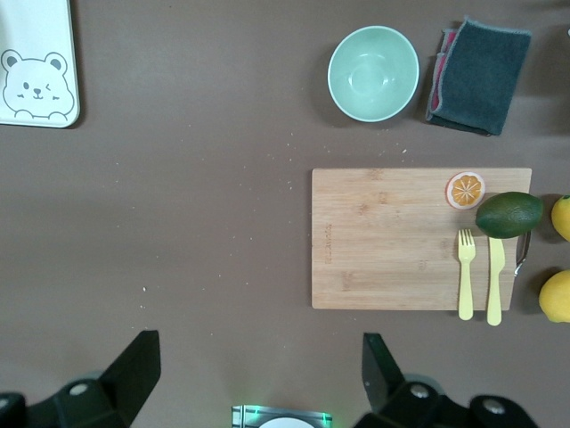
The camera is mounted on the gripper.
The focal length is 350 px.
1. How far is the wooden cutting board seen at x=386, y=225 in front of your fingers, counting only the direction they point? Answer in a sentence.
Along the tool axis, the wooden cutting board seen at x=386, y=225 sits beyond the tool tip by 0.380 metres.
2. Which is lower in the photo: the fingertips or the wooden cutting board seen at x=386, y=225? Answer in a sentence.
The fingertips are lower in the photo.
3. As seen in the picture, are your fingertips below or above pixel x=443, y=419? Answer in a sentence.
In the picture, the fingertips are above pixel x=443, y=419.
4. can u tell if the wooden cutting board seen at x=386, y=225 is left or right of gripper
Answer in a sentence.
Relative to my fingers, the wooden cutting board seen at x=386, y=225 is on my right.
